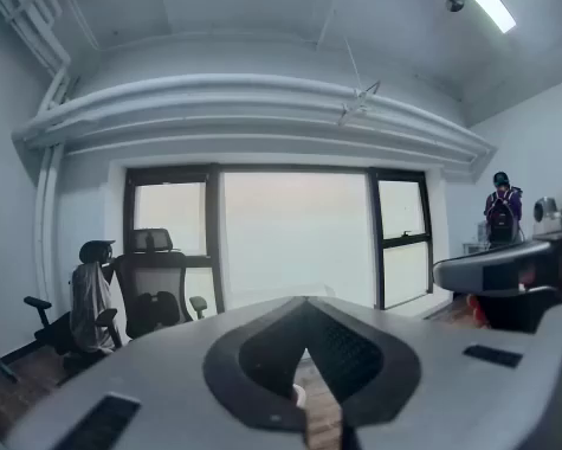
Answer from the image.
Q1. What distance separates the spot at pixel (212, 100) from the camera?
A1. 1.036 meters

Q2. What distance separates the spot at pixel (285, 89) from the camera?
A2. 0.928 meters

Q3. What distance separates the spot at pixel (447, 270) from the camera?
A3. 0.124 meters

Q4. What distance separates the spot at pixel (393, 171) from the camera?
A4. 1.869 meters

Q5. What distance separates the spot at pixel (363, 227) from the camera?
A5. 1.883 meters

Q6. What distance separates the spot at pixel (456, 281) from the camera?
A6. 0.115 meters

